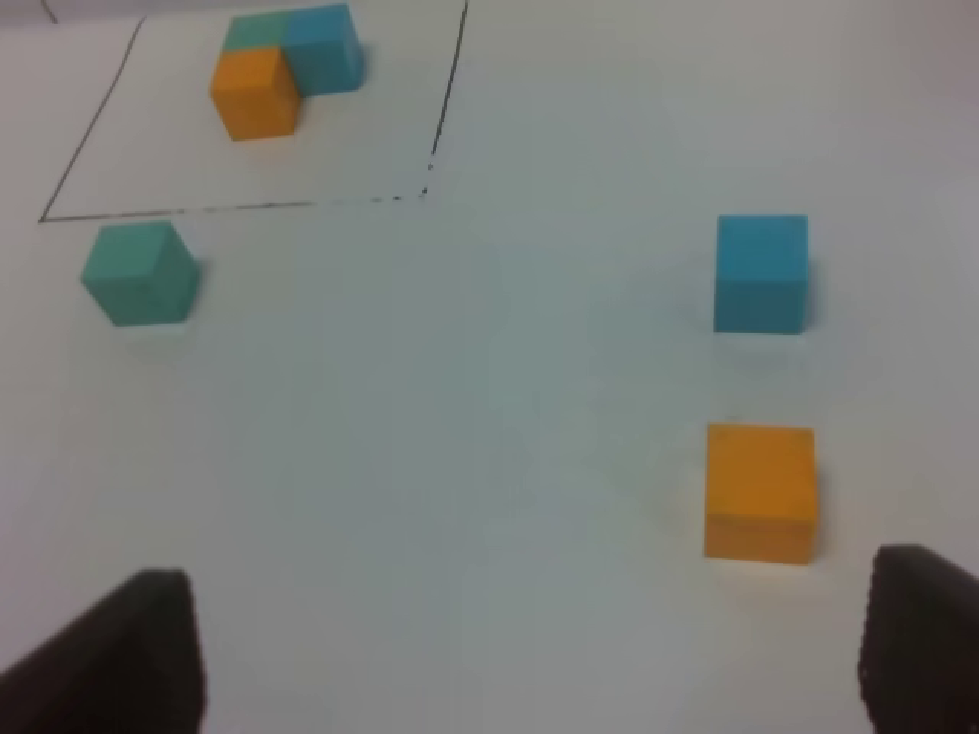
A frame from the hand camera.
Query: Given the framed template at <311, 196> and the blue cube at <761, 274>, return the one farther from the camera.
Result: framed template
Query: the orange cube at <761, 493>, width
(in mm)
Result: 41
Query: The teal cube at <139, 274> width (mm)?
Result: 61
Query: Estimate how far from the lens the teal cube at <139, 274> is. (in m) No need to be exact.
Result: 0.47
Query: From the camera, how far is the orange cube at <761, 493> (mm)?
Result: 353
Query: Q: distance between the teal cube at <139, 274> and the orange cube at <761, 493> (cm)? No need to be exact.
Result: 32
